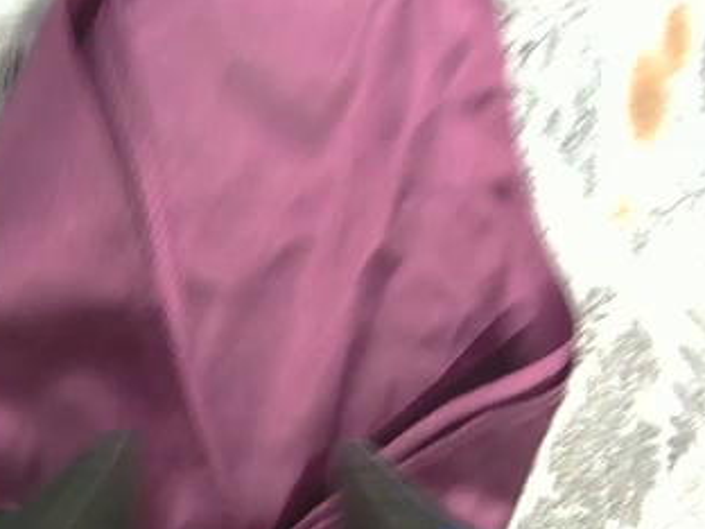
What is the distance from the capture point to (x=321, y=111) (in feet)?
0.836

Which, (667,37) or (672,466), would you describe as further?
(672,466)

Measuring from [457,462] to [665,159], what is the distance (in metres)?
0.210

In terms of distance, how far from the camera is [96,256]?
198 millimetres

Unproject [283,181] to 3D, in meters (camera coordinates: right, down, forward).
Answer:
(-0.019, -0.022, 0.245)

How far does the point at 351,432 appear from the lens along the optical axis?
270 millimetres

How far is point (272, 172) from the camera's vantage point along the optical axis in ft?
0.796

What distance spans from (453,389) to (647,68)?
197 mm

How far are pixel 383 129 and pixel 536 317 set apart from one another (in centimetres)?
10.1

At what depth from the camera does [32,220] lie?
7.28 inches

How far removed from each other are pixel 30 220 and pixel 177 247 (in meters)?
0.042

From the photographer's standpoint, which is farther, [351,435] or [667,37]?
[667,37]

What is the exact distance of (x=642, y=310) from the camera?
0.432 m

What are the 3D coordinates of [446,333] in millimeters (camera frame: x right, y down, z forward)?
(30, 23, 299)

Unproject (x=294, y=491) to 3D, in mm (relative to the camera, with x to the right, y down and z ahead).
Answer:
(-16, 65, 248)

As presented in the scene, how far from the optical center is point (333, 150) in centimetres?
25.9

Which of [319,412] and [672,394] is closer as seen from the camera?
[319,412]

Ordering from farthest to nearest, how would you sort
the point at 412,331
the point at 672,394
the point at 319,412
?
1. the point at 672,394
2. the point at 412,331
3. the point at 319,412

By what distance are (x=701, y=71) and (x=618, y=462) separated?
0.638ft

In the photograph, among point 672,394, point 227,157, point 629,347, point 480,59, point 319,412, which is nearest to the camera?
point 227,157

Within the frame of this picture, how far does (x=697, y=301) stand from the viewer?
0.478 metres

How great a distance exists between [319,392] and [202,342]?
0.150ft

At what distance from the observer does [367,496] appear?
0.110 m
